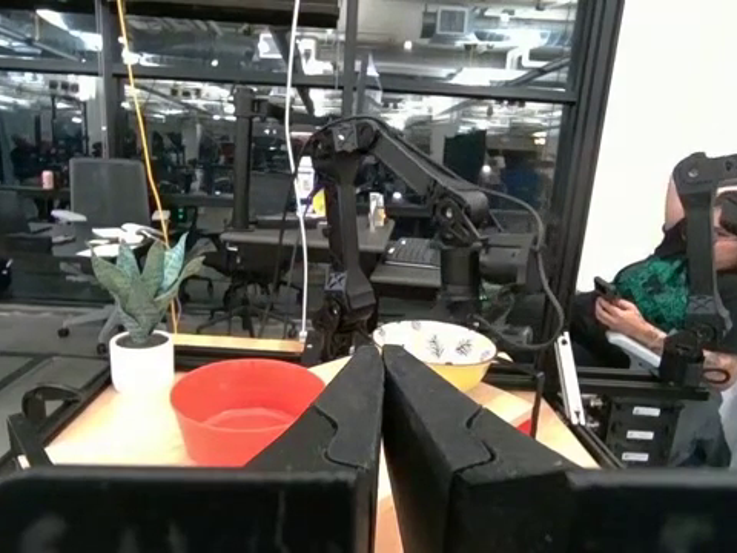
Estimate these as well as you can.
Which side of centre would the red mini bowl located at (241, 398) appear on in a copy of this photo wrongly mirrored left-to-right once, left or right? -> right
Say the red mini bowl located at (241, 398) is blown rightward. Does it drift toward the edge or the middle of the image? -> the middle
